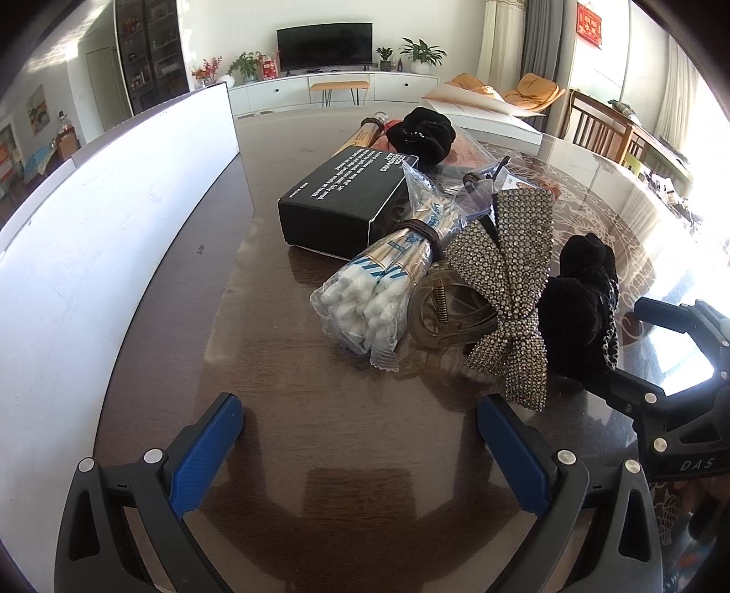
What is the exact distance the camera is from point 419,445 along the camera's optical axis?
0.11 meters

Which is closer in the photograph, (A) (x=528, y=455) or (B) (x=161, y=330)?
(A) (x=528, y=455)

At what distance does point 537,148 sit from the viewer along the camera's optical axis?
346 millimetres

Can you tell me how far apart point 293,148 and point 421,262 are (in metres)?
0.26

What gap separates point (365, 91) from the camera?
1.99 meters

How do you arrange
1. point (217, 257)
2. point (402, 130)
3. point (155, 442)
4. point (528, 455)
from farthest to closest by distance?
point (402, 130)
point (217, 257)
point (155, 442)
point (528, 455)

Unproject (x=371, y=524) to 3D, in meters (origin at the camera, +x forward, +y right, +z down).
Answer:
(0.088, 0.005, 0.081)

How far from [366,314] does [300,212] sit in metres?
0.08

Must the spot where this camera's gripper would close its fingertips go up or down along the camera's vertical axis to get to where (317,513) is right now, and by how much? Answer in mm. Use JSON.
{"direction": "down", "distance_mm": 43}

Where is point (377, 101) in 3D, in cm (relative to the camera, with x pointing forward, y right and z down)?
(207.5, 18.2, -202.4)

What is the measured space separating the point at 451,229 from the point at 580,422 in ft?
0.43

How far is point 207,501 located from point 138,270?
5.81 inches

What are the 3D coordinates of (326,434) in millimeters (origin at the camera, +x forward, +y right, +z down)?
(110, -13, 49)

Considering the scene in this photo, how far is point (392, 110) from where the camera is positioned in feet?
1.33

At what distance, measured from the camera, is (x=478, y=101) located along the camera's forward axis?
1.206ft

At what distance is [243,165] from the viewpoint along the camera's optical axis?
26.5cm

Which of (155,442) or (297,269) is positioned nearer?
(155,442)

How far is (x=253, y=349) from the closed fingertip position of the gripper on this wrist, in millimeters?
55

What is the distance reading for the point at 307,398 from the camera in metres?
0.12

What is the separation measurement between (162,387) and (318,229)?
124 mm

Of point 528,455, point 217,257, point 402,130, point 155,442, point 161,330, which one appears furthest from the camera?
point 402,130

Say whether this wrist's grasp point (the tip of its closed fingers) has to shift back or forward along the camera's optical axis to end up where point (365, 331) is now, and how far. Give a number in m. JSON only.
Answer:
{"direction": "back", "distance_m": 0.019}

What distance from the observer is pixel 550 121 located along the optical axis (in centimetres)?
157.1

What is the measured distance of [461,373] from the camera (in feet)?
0.41

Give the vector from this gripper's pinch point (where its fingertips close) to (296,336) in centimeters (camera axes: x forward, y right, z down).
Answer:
(0.7, -3.0, -2.5)

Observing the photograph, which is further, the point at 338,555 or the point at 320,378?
the point at 320,378

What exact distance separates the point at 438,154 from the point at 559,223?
0.13 m
